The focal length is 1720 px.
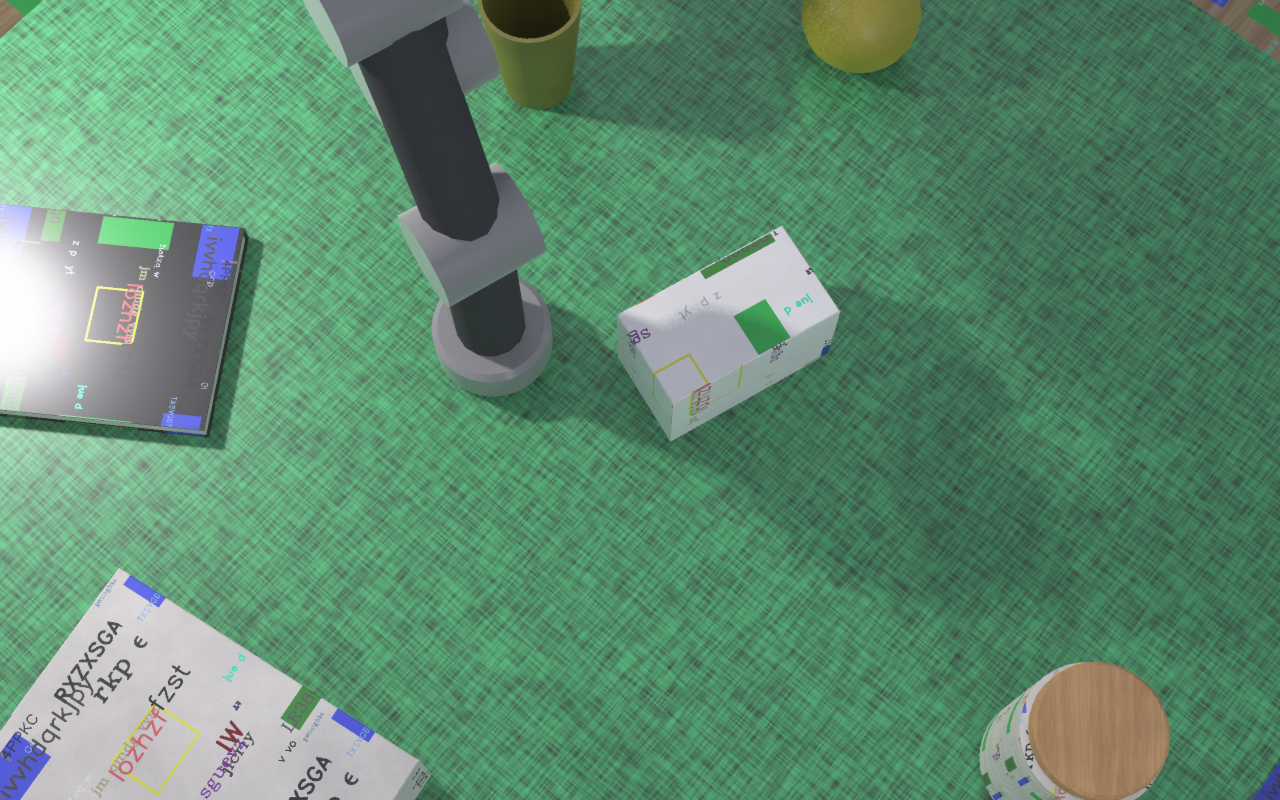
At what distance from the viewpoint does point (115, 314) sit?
3.688ft

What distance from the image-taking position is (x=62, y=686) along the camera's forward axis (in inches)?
39.26

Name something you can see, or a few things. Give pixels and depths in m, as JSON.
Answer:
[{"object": "box", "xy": [726, 332], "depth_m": 1.057}]

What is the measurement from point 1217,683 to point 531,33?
2.034 feet

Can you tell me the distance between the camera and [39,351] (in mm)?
1115

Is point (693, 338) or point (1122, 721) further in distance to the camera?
point (693, 338)

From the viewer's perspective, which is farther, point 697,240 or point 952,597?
point 697,240

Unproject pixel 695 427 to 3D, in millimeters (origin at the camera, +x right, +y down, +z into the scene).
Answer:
(36, 18, 1114)

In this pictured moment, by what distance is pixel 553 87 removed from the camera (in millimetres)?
1163

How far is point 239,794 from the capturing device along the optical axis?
3.206ft

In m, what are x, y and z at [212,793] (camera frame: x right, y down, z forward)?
(-0.243, 0.224, 0.977)

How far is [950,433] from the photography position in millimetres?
1115

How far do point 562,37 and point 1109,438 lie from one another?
17.23 inches

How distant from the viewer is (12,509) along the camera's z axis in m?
1.096

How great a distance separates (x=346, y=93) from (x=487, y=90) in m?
0.098

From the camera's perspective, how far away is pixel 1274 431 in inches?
43.94

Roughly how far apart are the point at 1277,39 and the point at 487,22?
46.04 inches

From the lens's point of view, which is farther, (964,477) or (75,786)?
(964,477)
